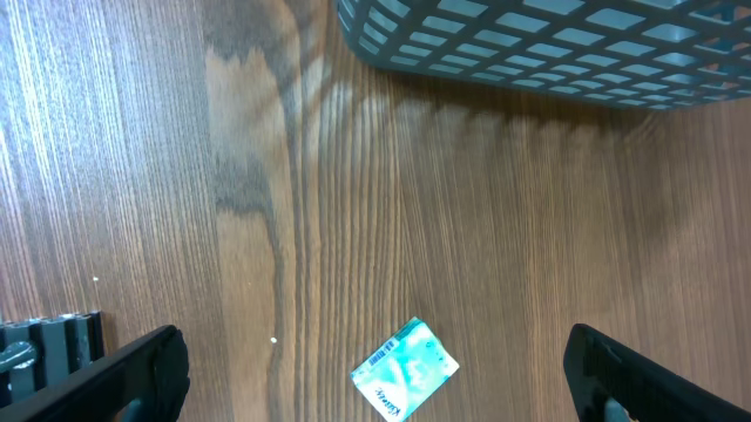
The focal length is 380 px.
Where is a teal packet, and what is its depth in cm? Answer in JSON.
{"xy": [407, 368], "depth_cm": 30.7}
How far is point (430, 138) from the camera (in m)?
0.342
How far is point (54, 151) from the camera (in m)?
0.267
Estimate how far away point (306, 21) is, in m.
0.315
